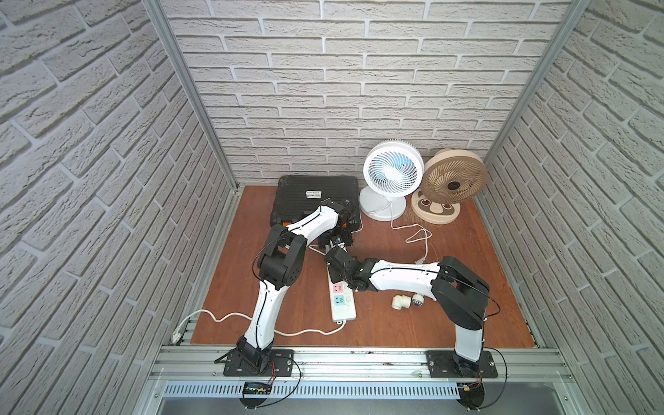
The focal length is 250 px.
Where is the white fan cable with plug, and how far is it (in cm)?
(421, 260), 93.7 cm
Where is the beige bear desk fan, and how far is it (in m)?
(451, 178), 0.923 m
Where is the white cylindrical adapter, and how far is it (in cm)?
(398, 302), 84.7 cm
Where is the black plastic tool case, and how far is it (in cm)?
(294, 196), 108.1 cm
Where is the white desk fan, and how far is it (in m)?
(391, 174), 0.934 m
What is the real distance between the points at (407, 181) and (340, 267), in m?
0.413
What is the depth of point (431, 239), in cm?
104.2
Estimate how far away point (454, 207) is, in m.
1.118
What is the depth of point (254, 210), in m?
1.144
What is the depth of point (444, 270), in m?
0.528
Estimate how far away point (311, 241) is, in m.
0.640
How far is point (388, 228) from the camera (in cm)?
107.6
